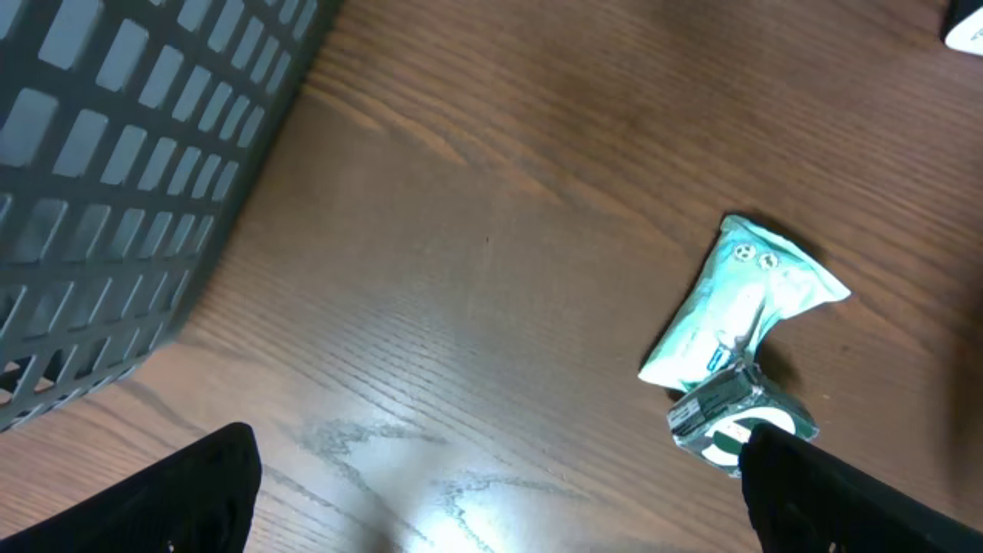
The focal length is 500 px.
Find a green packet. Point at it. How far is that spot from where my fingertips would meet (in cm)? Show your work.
Where the fingertips would meet: at (489, 454), depth ≈ 9.5 cm
Green packet: at (739, 400), depth ≈ 28.9 cm
Ahead = object depth - fingertip depth = 28.9 - 9.5 = 19.4 cm
Right of the fingertips ≈ 14.3 cm
Down from the fingertips ≈ 3.7 cm
Distance = sqrt(ahead^2 + right^2 + down^2) = sqrt(19.4^2 + 14.3^2 + 3.7^2) = 24.4 cm
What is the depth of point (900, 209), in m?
0.336
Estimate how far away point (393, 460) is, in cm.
34.6
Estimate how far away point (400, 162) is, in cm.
34.0
